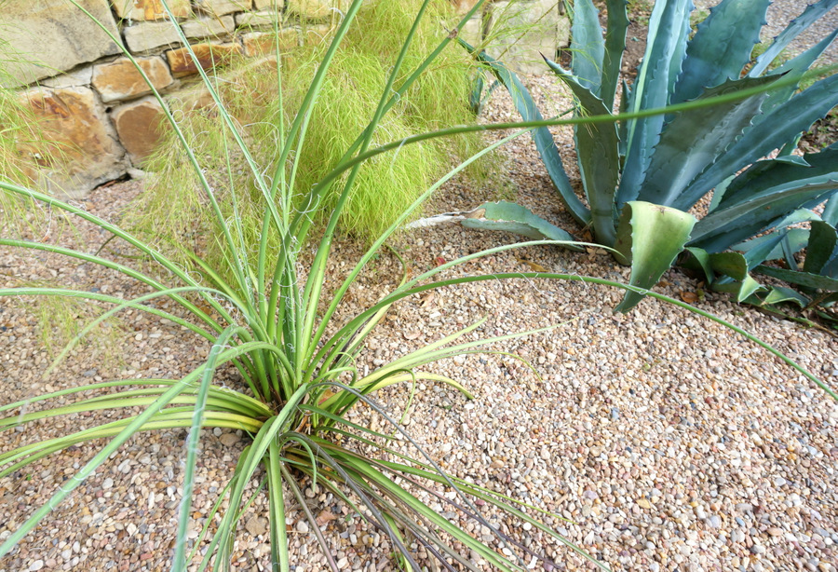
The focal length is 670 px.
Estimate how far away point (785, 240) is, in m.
1.928
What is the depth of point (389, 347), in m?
1.684
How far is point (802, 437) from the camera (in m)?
1.574
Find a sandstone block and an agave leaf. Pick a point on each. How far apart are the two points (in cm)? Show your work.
Sandstone block: pixel (76, 139), depth ≈ 206.1 cm
Agave leaf: pixel (595, 156), depth ≈ 177.3 cm
Offset in the image plane ≈ 152.5 cm
Depth offset = 206.1 - 177.3 = 28.8 cm
Total distance = √(offset in the image plane² + depth offset²) = √(152.5² + 28.8²) = 155.2 cm
